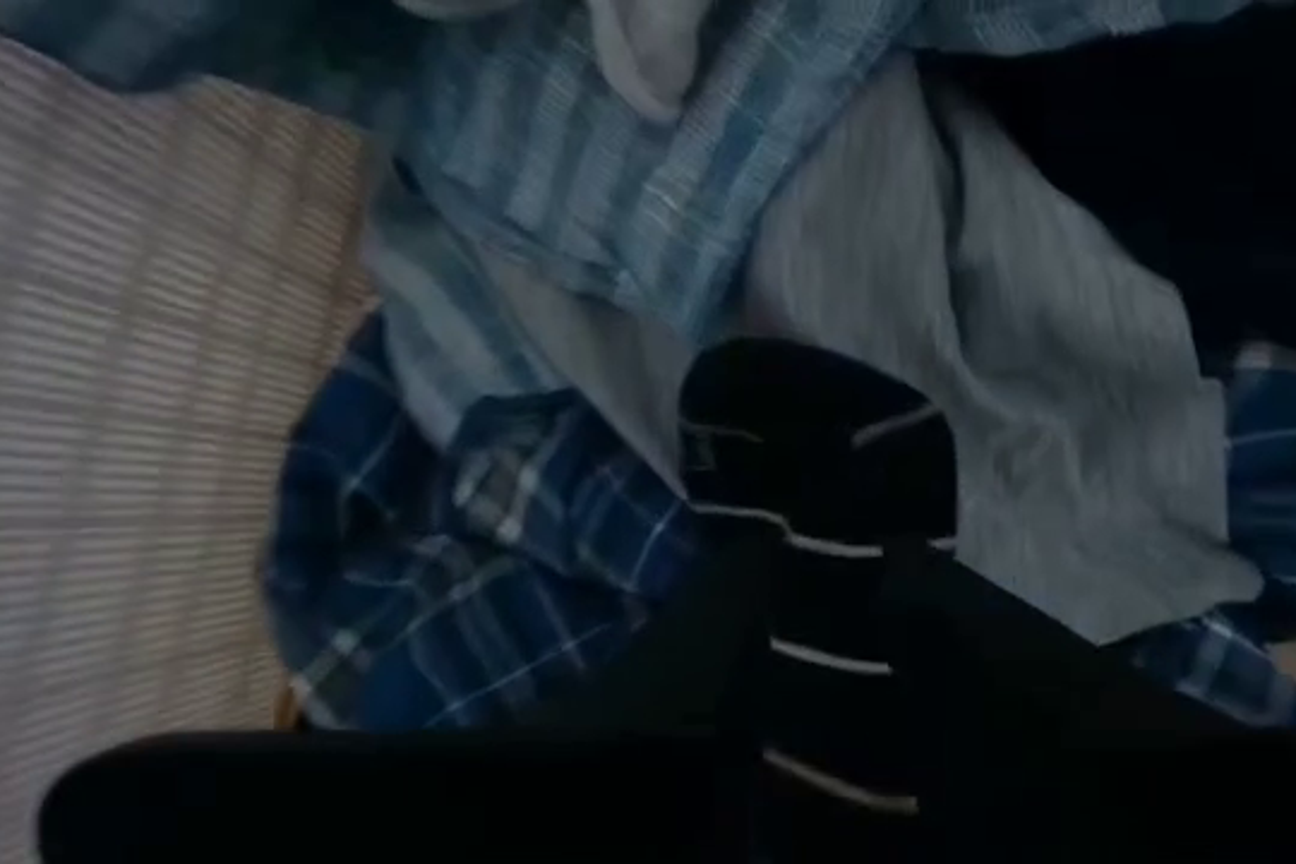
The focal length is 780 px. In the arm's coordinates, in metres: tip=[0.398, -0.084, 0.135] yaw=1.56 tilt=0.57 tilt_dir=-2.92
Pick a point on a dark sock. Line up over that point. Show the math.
Dark sock: pixel (812, 519)
Spot straight below the gripper: (831, 573)
Error right in the image ~ -0.003 m
Error up in the image ~ 0.008 m
Image right, in the arm's axes = (cos(yaw), sin(yaw)) = (cos(1.56), sin(1.56)) = (0.011, 1.000)
Image up, in the arm's axes = (-sin(yaw), cos(yaw)) = (-1.000, 0.011)
Move = error right * image right + error up * image up = -0.003 * (0.011, 1.000) + 0.008 * (-1.000, 0.011) = (-0.008, -0.003) m
New position = tip + move = (0.398, -0.084) + (-0.008, -0.003) = (0.390, -0.087) m
Length of the move = sqrt((-0.008)**2 + (-0.003)**2) = 0.009 m
Lined up already (within 0.02 m)? 0.009 < 0.02, so yes
